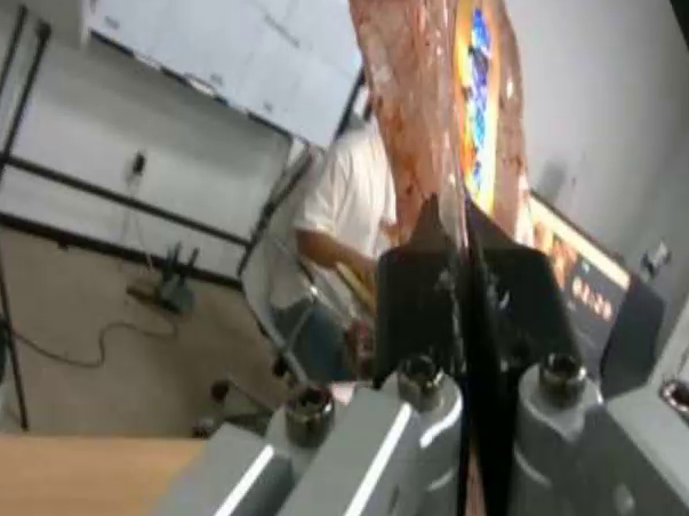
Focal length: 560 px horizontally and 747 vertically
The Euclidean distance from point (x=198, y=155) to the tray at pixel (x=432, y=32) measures 3.0m.
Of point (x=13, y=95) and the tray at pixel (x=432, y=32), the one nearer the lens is the tray at pixel (x=432, y=32).
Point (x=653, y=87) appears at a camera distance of 5.0m.
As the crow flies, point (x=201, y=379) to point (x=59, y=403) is 0.7m.
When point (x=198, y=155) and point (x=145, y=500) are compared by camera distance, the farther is point (x=198, y=155).
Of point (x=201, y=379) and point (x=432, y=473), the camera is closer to point (x=432, y=473).
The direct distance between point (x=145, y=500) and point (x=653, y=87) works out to 5.6m.
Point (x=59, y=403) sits 2.1m from the camera.
